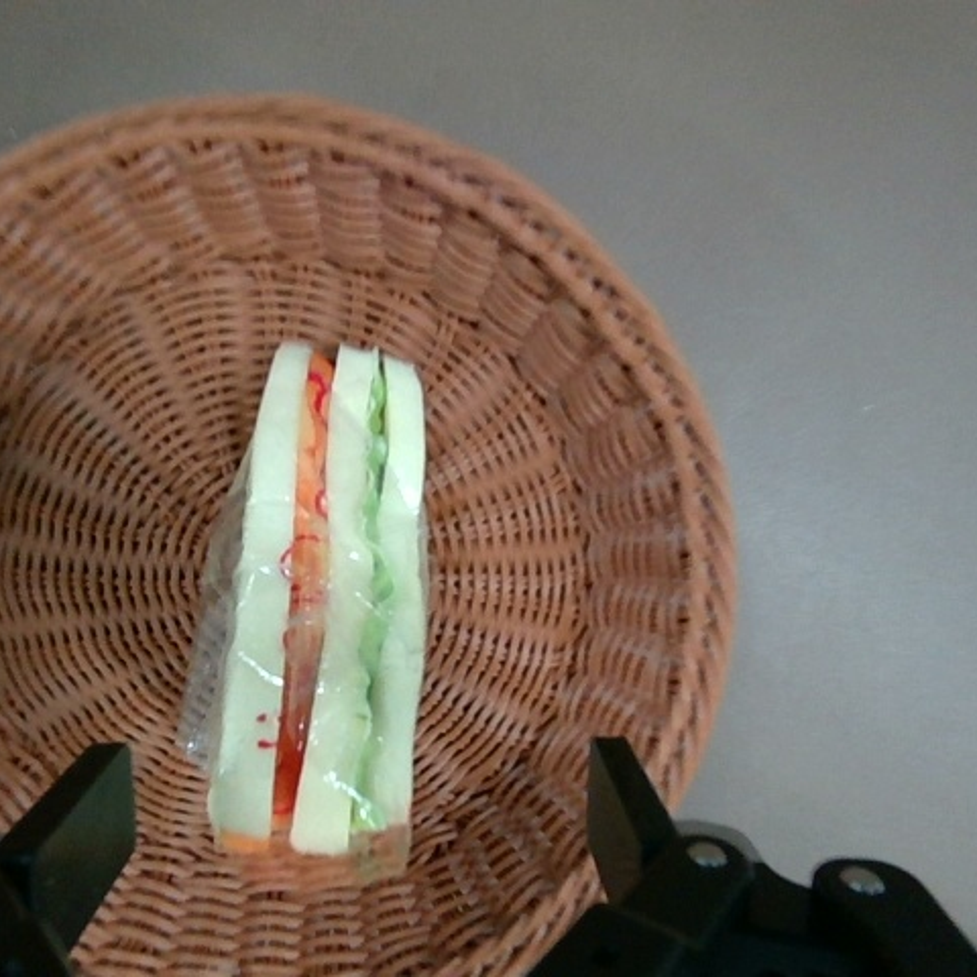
Input: What vertical jog, in the gripper frame, puts the fingertips in line with the basket seen at 23,406?
Output: up by 6.6 cm
Input: Question for the scene: gripper goes 20 cm ahead in its facing direction — is the basket seen at 23,406 still beyond it? Answer yes or no.
Output: no
Input: What lateral offset do the fingertips have to make up to be aligned with the basket seen at 23,406?
Output: left by 14.4 cm
